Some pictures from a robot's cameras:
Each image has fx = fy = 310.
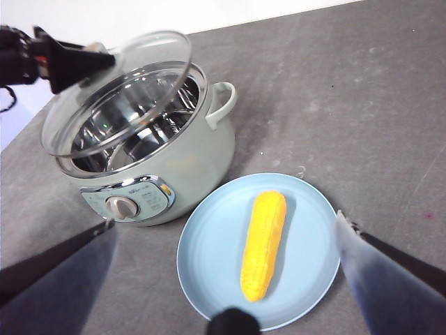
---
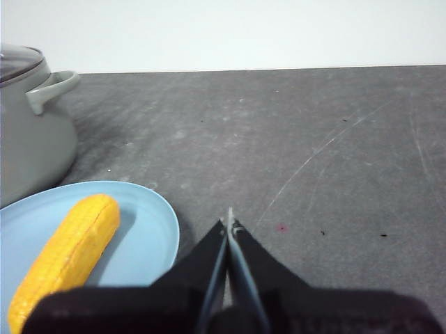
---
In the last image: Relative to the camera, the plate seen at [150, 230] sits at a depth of 301 mm.
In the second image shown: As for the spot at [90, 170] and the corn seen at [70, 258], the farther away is the spot at [90, 170].
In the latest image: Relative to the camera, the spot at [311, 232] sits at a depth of 294 mm.
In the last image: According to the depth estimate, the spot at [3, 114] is 291 mm from the camera.
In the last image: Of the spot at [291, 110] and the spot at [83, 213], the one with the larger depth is the spot at [291, 110].
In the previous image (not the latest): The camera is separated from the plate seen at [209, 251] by 407 mm.
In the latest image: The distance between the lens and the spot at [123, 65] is 785 mm.
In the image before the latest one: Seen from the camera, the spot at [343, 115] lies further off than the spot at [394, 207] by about 122 mm.
